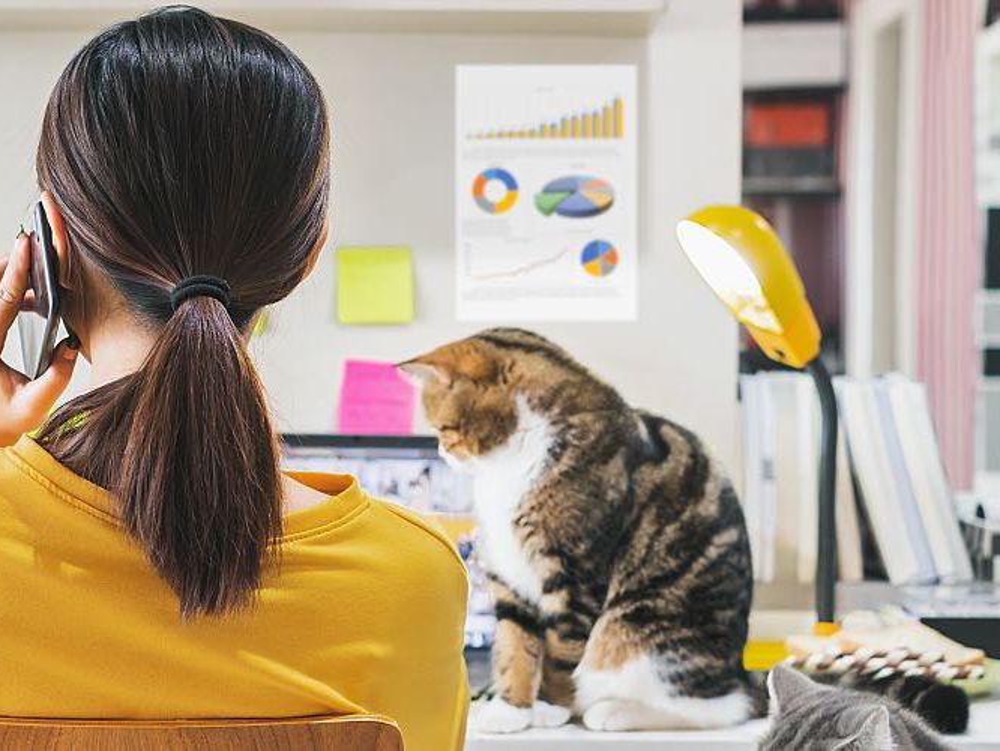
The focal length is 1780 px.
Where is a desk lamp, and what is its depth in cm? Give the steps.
Pixel: (778, 335)
Opposite edges: (730, 206), (835, 630)
Apparent size = √((835 - 730)² + (630 - 206)²) = 437 px
Physical size ≈ 38.9 cm
Depth = focal length · physical size / apparent size = 1780 · 38.9 / 437 = 158.4 cm
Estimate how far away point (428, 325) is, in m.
1.81
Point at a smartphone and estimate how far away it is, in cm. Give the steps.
Pixel: (42, 298)
Opposite edges: (36, 377), (39, 202)
Apparent size = √((39 - 36)² + (377 - 202)²) = 175 px
Physical size ≈ 11.9 cm
Depth = focal length · physical size / apparent size = 1780 · 11.9 / 175 = 121.0 cm
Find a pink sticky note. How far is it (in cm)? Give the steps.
Pixel: (374, 400)
Opposite edges: (343, 374), (410, 428)
Apparent size = √((410 - 343)² + (428 - 374)²) = 86 px
Physical size ≈ 8.8 cm
Depth = focal length · physical size / apparent size = 1780 · 8.8 / 86 = 182.1 cm
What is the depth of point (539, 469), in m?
1.57
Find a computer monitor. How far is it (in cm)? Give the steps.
Pixel: (409, 490)
Opposite edges: (287, 433), (494, 615)
Apparent size = √((494 - 287)² + (615 - 433)²) = 276 px
Physical size ≈ 26.8 cm
Depth = focal length · physical size / apparent size = 1780 · 26.8 / 276 = 172.8 cm
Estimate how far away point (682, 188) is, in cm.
178.7
